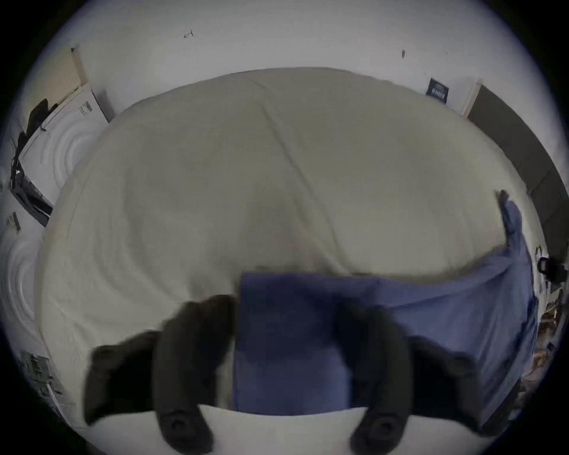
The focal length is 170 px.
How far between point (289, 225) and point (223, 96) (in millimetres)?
349

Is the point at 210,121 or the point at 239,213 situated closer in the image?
the point at 239,213

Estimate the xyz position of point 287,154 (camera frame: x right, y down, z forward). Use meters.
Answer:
(0.003, -0.076, 0.161)

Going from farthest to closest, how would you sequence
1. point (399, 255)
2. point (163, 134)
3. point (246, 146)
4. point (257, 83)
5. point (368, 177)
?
1. point (257, 83)
2. point (163, 134)
3. point (246, 146)
4. point (368, 177)
5. point (399, 255)

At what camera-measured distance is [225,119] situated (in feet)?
0.688

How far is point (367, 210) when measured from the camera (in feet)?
0.429

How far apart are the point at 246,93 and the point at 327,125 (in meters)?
0.220

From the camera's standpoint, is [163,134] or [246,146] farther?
[163,134]

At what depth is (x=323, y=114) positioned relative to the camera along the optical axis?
21.1 centimetres

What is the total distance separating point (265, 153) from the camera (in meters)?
0.163

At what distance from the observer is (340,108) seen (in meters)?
0.226

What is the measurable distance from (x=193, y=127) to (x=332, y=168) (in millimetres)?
221

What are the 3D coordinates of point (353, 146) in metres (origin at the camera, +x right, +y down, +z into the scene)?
(0.080, -0.096, 0.171)

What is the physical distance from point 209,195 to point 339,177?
120 mm

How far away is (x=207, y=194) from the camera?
5.52 inches

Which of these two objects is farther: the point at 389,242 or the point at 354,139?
the point at 354,139

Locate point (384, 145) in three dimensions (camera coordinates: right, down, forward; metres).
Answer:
(0.129, -0.108, 0.177)

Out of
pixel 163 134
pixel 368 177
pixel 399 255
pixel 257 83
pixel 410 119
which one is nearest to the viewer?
pixel 399 255

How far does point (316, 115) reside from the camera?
208 mm

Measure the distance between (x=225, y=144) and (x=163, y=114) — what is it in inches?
11.95

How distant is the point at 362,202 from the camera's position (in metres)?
0.134

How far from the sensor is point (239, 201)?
0.444 feet

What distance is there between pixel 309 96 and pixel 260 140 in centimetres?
18.7
